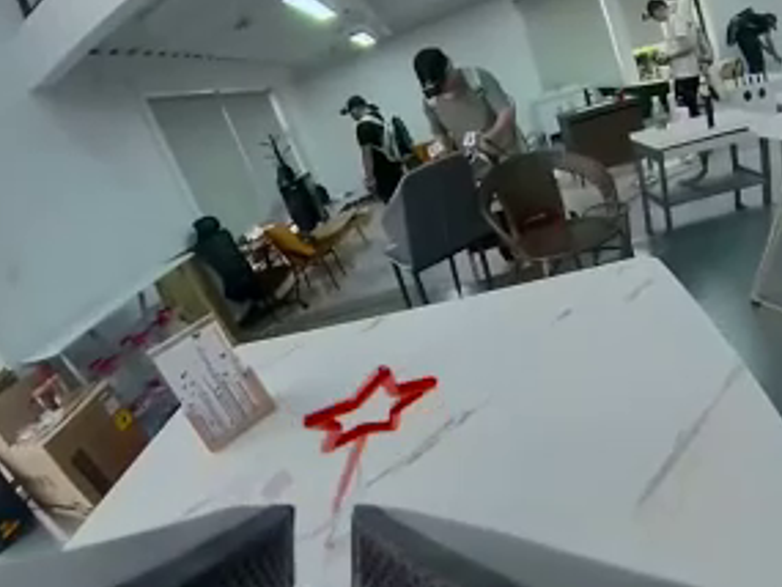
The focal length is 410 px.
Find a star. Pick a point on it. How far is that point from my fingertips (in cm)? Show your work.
Where the fingertips would meet: at (307, 506), depth ≈ 10.7 cm
Star: at (404, 390), depth ≈ 45.5 cm
Forward = object depth − fingertip depth = 45.5 − 10.7 = 34.8 cm
Right of the fingertips ≈ 8.7 cm
Down from the fingertips ≈ 3.6 cm
Straight-line distance = √(forward² + right² + down²) = √(34.8² + 8.7² + 3.6²) = 36.1 cm
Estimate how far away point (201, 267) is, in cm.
385.3
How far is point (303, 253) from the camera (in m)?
3.98
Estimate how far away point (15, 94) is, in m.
2.32
